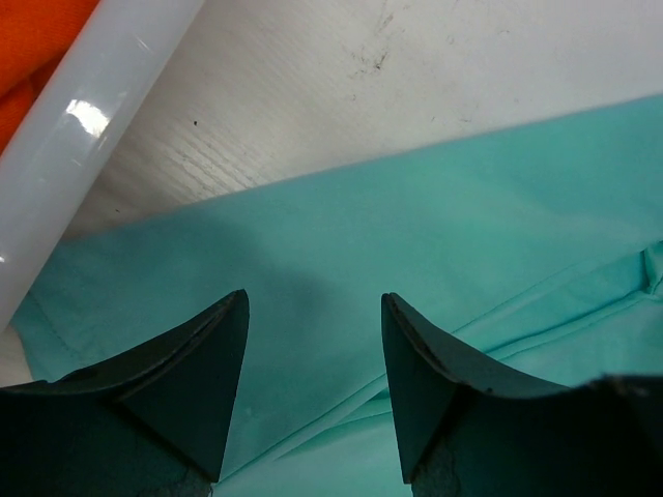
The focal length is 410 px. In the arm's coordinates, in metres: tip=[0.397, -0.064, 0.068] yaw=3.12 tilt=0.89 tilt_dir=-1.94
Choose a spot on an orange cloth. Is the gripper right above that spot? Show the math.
Orange cloth: at (37, 28)
Spot straight below the gripper: (278, 281)
Error right in the picture: about -0.074 m
Error up in the picture: about 0.067 m
Picture right, in the arm's axes = (cos(yaw), sin(yaw)) = (cos(3.12), sin(3.12)) = (-1.000, 0.022)
Picture up, in the arm's axes = (-sin(yaw), cos(yaw)) = (-0.022, -1.000)
Move = error right * picture right + error up * picture up = -0.074 * (-1.000, 0.022) + 0.067 * (-0.022, -1.000) = (0.073, -0.069) m
Target = tip + move = (0.397, -0.064) + (0.073, -0.069) = (0.470, -0.133) m
Length of the move = sqrt(0.073^2 + (-0.069)^2) = 0.100 m
Lined up (within 0.02 m)? 0.100 >= 0.02, so no
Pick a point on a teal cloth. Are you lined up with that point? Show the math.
Teal cloth: at (519, 235)
Spot straight below the gripper: (278, 281)
Error right in the picture: about 0.152 m
Error up in the picture: about 0.021 m
Picture right, in the arm's axes = (cos(yaw), sin(yaw)) = (cos(3.12), sin(3.12)) = (-1.000, 0.022)
Picture up, in the arm's axes = (-sin(yaw), cos(yaw)) = (-0.022, -1.000)
Move = error right * picture right + error up * picture up = 0.152 * (-1.000, 0.022) + 0.021 * (-0.022, -1.000) = (-0.152, -0.018) m
Target = tip + move = (0.397, -0.064) + (-0.152, -0.018) = (0.245, -0.082) m
Length of the move = sqrt((-0.152)^2 + (-0.018)^2) = 0.153 m
Lined up (within 0.02 m)? 0.153 >= 0.02, so no
